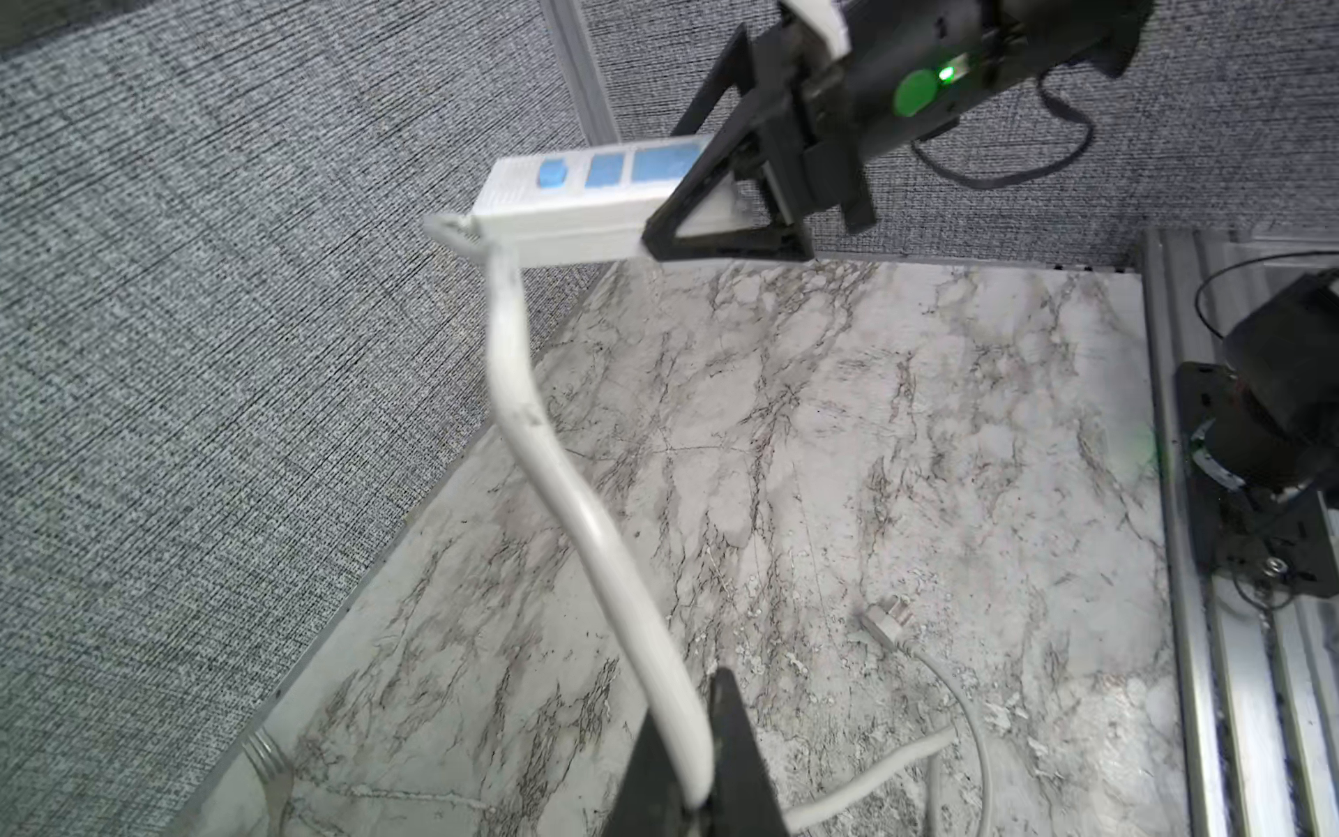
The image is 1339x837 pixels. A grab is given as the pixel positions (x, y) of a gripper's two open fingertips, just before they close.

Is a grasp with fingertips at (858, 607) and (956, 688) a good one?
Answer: Yes

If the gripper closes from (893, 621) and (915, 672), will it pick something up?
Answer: No

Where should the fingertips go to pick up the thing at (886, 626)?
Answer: [[890, 665], [917, 627]]

